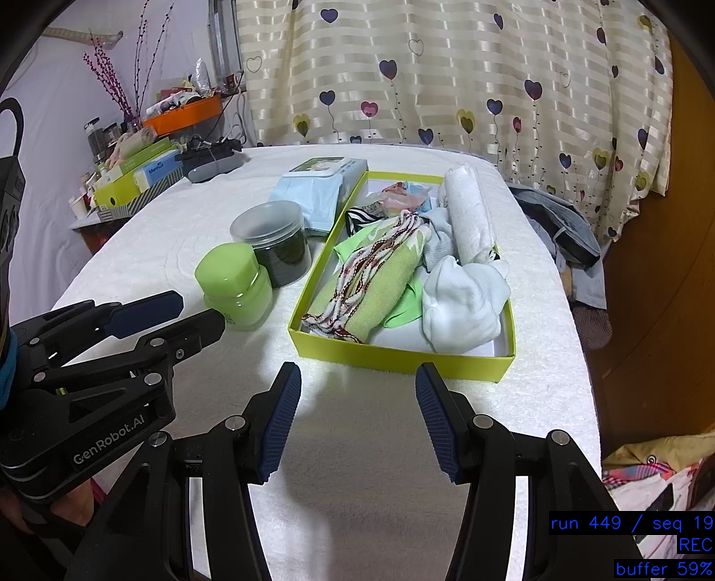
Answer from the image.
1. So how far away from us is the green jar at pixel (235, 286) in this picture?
Its depth is about 18.8 centimetres.
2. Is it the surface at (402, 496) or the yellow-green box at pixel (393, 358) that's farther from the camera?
The yellow-green box at pixel (393, 358) is further.
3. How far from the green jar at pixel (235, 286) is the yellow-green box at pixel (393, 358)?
Best guess: 12.3 centimetres.
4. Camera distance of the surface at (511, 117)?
That's 55.7 centimetres.
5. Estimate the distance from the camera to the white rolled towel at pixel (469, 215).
I'd estimate 18.5 centimetres.
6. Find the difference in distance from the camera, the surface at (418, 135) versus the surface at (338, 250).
Around 40.3 centimetres, I think.
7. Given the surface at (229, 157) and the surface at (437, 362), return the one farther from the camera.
Looks like the surface at (229, 157).
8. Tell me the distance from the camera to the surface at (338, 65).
I'd say 54.8 centimetres.
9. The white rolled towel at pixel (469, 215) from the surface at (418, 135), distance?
approx 61.8 centimetres
